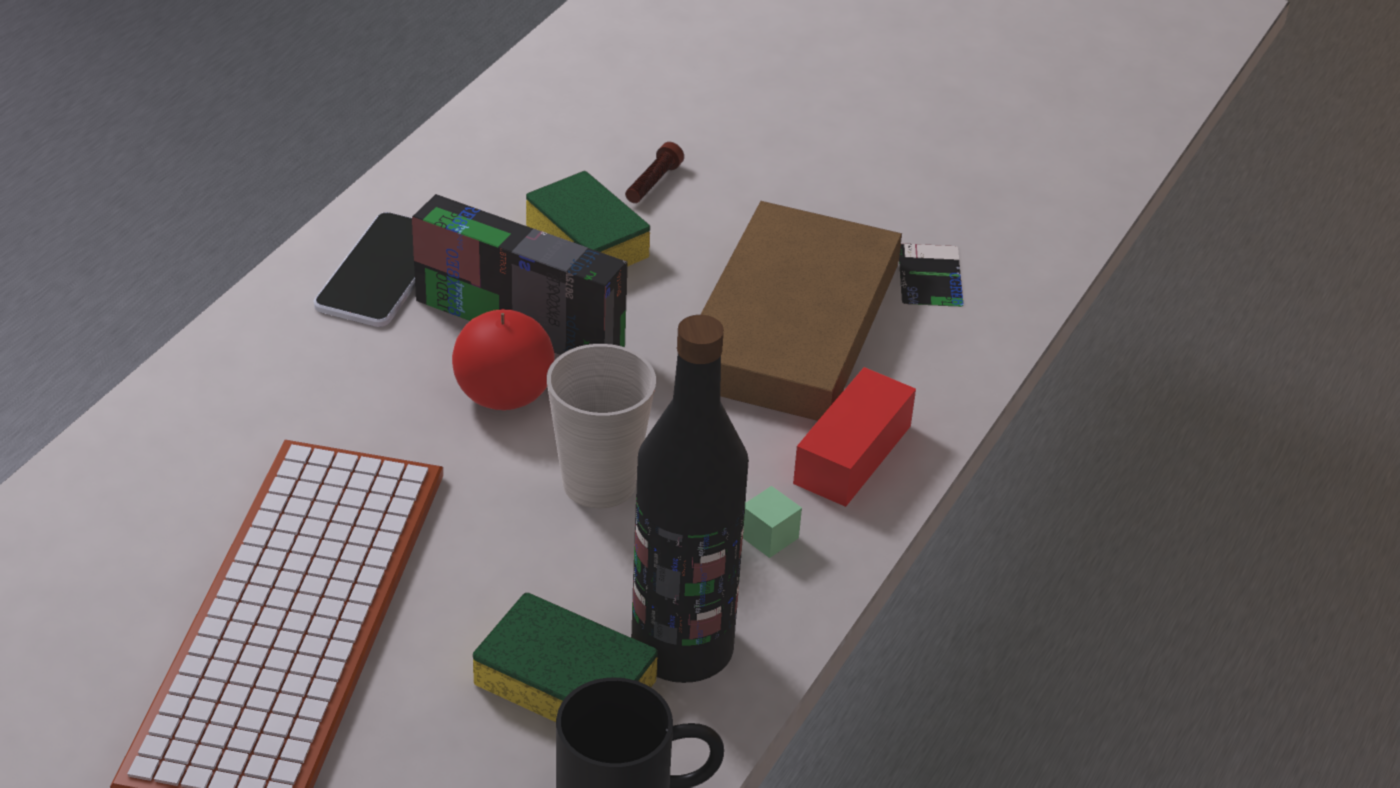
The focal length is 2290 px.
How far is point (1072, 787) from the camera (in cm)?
249.0
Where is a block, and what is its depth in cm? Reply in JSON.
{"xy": [854, 436], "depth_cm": 180.0}
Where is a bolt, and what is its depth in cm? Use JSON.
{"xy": [655, 171], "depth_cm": 209.3}
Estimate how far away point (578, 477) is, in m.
1.763
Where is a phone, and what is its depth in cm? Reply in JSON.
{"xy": [373, 274], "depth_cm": 197.8}
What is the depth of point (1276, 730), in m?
2.564
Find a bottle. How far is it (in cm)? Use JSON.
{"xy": [690, 517], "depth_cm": 154.3}
